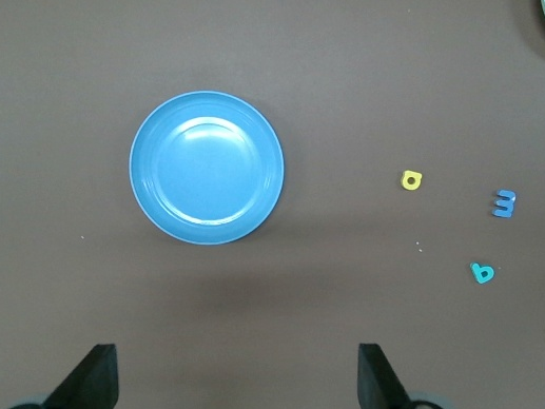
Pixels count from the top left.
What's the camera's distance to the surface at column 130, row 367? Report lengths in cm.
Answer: That's 58.4 cm.
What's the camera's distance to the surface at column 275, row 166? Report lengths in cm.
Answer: That's 52.8 cm.
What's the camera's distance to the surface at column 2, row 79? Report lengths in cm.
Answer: That's 51.7 cm.
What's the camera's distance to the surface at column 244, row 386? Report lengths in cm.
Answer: That's 59.4 cm.
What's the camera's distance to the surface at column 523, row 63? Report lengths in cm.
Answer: That's 53.7 cm.
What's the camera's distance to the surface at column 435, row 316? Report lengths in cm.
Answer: That's 58.8 cm.
